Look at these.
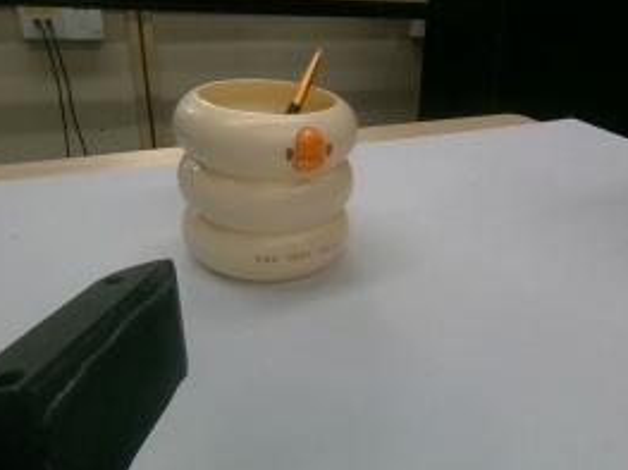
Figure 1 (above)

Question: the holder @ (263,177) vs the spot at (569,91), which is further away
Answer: the spot at (569,91)

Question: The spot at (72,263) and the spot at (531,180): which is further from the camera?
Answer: the spot at (531,180)

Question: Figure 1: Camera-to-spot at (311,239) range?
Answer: about 30.0 cm

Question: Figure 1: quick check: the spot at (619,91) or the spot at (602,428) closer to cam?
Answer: the spot at (602,428)

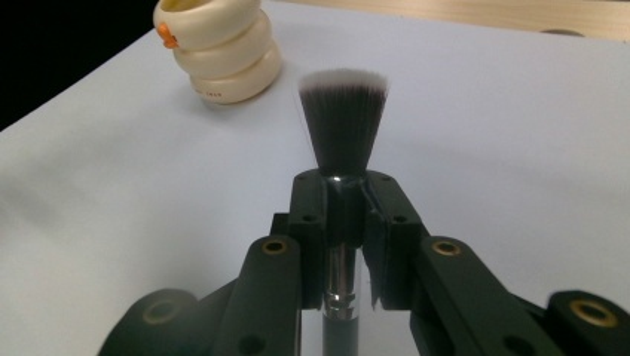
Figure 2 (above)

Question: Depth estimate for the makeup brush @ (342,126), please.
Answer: about 7.5 cm

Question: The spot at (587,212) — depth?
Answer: about 19.0 cm

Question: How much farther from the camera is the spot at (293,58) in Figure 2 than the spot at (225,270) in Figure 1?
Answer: 6.6 cm

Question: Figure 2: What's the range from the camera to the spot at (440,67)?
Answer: about 30.2 cm

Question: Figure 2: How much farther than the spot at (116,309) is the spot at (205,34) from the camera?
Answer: about 5.2 cm

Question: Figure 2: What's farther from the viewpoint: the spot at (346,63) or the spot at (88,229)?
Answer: the spot at (346,63)

